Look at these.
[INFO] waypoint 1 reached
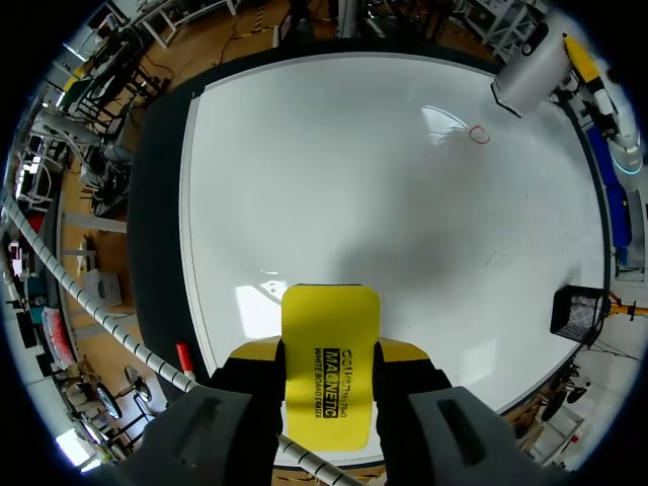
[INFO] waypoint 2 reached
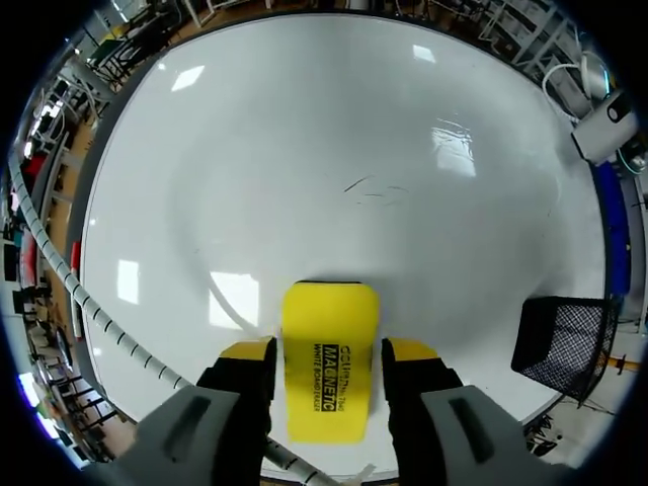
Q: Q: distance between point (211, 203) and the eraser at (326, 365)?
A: 0.132 m
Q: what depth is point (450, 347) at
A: 0.126 m
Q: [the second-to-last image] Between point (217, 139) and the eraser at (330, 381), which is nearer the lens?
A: The eraser at (330, 381)
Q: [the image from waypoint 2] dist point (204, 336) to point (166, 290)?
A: 0.048 m
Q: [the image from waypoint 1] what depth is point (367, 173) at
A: 0.203 m
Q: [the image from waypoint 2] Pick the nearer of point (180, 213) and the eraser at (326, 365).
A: The eraser at (326, 365)
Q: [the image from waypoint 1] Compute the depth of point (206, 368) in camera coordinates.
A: 0.203 m
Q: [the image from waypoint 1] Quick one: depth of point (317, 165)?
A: 0.205 m
